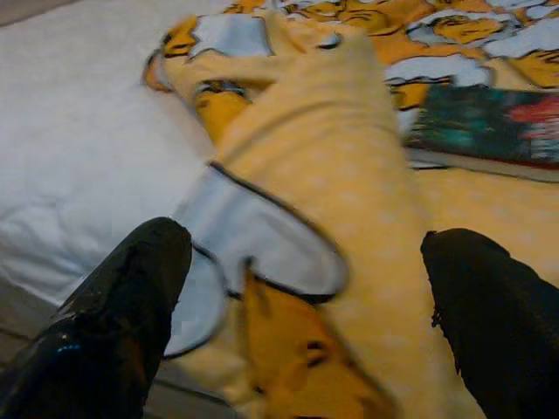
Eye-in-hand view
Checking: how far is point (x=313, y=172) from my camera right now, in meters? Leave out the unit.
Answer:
0.264
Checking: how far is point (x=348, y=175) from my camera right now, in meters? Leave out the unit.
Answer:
0.255
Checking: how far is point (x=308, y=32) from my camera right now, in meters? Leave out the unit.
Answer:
0.475
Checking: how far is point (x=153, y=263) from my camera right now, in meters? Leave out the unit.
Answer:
0.078
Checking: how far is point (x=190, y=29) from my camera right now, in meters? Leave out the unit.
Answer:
0.450
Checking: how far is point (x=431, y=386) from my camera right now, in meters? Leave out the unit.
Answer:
0.191
